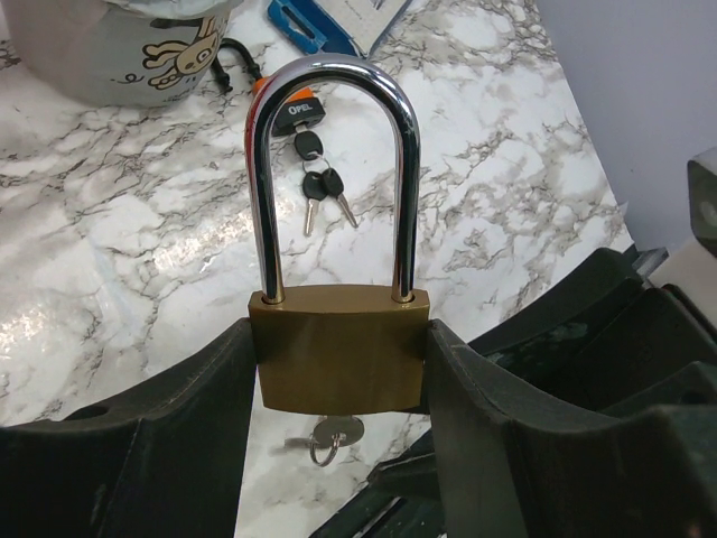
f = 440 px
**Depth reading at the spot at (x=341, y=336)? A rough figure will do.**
About 14 cm.

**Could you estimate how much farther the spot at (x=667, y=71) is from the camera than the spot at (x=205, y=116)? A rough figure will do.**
About 20 cm.

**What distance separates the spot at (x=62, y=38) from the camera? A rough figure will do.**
About 22 cm.

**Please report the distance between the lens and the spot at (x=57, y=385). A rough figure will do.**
About 26 cm.

